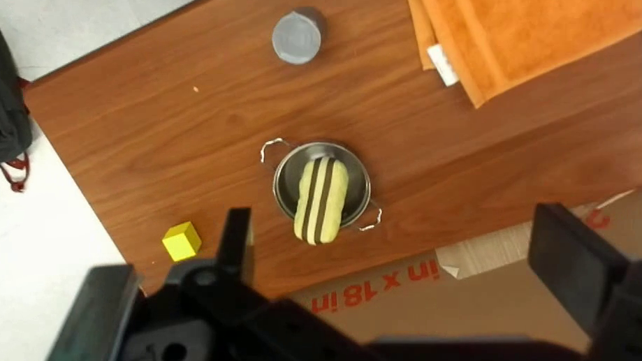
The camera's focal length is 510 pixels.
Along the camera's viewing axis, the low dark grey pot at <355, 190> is 53.4 cm out.
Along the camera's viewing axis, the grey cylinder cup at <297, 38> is 43.6 cm out.
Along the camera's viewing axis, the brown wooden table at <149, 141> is 55.8 cm out.
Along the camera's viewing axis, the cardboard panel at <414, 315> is 51.6 cm out.
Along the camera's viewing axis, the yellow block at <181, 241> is 57.2 cm out.
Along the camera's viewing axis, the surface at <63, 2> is 123.7 cm out.
